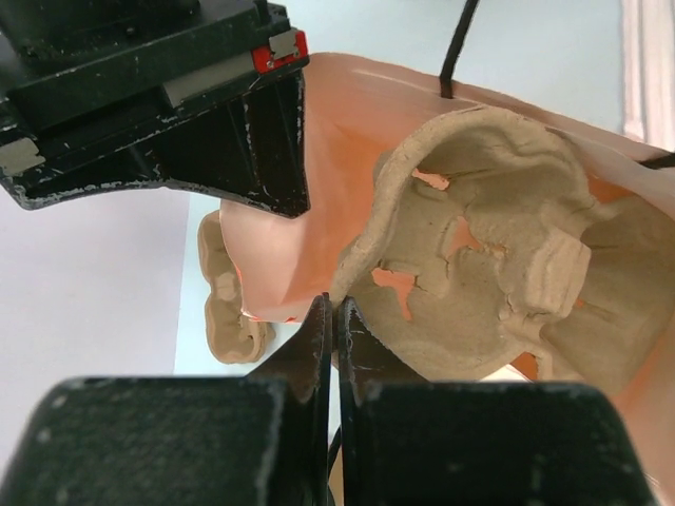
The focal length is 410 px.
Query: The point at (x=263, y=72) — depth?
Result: 13.9 cm
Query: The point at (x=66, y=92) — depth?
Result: 10.6 cm
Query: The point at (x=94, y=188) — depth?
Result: 13.2 cm
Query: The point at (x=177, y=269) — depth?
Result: 69.5 cm
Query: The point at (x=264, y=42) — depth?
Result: 13.0 cm
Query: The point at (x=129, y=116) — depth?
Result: 12.4 cm
